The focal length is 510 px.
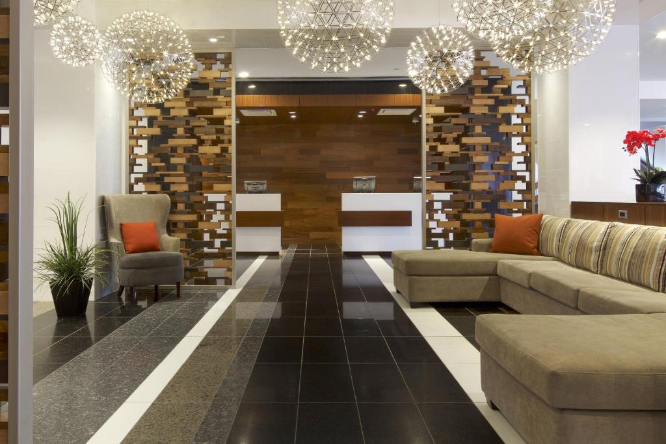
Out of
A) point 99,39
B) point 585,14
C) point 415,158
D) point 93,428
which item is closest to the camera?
point 93,428

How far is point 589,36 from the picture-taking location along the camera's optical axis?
3688 millimetres

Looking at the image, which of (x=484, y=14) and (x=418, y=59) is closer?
(x=484, y=14)

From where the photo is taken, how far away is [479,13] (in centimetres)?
343

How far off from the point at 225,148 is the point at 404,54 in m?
3.73

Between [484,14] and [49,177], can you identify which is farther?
[49,177]

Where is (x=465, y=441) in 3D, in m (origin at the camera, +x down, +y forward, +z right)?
(1.02, 2.36, 0.61)

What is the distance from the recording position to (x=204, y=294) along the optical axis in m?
6.16

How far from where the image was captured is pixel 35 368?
343cm

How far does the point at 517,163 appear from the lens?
675 cm

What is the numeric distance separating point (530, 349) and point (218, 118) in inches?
210

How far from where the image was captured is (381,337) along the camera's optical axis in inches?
164

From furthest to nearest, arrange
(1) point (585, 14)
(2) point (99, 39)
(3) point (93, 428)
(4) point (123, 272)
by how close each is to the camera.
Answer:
1. (4) point (123, 272)
2. (2) point (99, 39)
3. (1) point (585, 14)
4. (3) point (93, 428)

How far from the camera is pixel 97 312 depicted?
513 centimetres

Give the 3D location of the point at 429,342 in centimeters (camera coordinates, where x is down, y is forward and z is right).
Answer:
(95, 401, 76)

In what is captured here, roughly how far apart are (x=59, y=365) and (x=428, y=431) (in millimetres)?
2549

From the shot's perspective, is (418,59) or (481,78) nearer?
(418,59)

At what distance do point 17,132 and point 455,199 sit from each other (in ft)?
19.3

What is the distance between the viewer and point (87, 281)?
512 centimetres

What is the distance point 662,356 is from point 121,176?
6132 millimetres

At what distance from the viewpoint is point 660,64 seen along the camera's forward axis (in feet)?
28.3

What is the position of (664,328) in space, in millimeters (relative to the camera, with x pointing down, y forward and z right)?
(514, 2451, 1596)

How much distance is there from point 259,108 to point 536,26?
7.54 m
